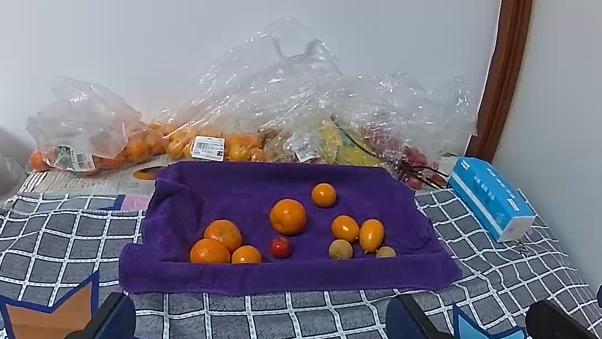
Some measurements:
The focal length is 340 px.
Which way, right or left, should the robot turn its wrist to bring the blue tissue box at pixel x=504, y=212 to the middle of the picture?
Right

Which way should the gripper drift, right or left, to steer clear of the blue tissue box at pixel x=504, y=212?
Left

